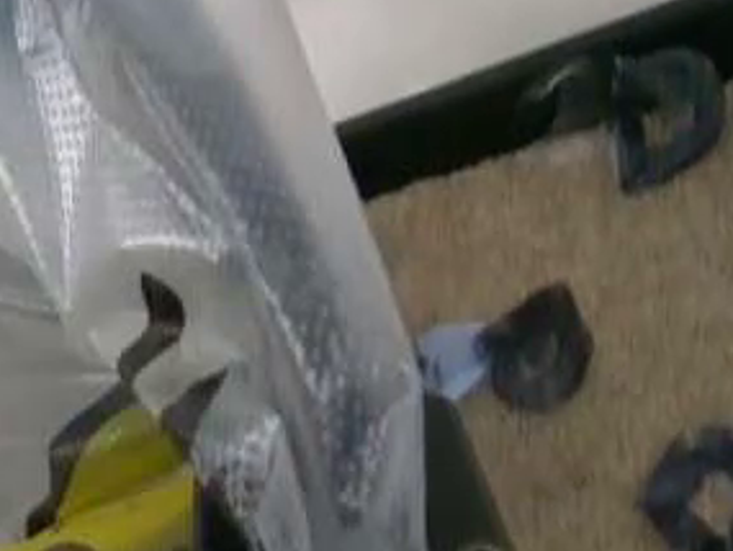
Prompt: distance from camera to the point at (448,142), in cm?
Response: 56.2 centimetres

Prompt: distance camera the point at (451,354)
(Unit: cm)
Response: 50.0 centimetres

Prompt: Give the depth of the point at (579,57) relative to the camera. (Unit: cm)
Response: 53.0 centimetres

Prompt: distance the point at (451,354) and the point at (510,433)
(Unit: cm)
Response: 5.3 centimetres

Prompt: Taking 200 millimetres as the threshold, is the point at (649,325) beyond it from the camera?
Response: yes

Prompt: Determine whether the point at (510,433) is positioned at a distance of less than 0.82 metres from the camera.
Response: yes

